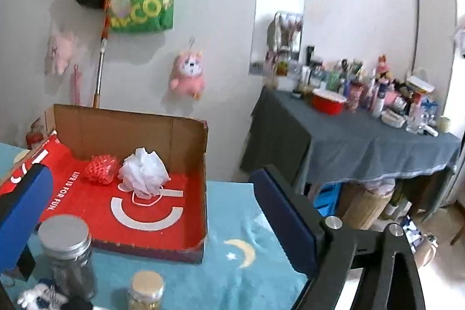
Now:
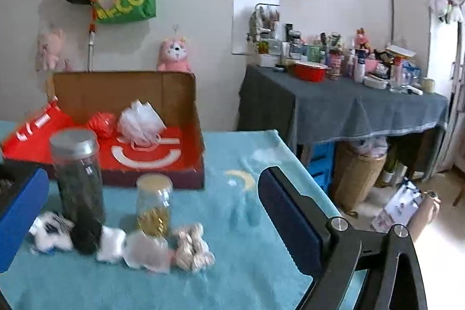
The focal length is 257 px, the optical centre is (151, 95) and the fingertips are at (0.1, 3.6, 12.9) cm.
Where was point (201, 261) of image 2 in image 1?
out of view
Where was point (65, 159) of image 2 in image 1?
[58, 257]
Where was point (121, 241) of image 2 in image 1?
out of view
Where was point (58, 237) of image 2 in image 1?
out of view
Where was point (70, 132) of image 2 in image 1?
[64, 224]
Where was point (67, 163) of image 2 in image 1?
[60, 259]
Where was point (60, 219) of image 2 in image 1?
[52, 292]
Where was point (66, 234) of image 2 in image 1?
[57, 309]
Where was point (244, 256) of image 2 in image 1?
out of view
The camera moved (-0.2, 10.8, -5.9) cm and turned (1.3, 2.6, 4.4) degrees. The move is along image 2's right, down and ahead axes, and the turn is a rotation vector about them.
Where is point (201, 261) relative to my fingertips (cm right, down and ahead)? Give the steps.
Match in image 1: out of view, so can't triangulate
Depth ≈ 21.3 cm
Right of the camera ≈ 4.9 cm
Down from the camera ≈ 16.5 cm
From the fingertips = (right, down, depth) − fingertips = (4.9, 16.5, 21.3) − (0.1, 3.6, 12.9) = (4.8, 12.9, 8.4) cm
Between the fingers? no
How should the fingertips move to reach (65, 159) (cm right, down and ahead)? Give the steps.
Match in image 1: (58, 257)
Lens distortion: too large to triangulate
Depth ≈ 26.2 cm
Right of the camera ≈ -9.4 cm
Down from the camera ≈ 7.0 cm
From the fingertips = (right, down, depth) − fingertips = (-9.4, 7.0, 26.2) − (0.1, 3.6, 12.9) = (-9.5, 3.4, 13.3) cm
Between the fingers? no
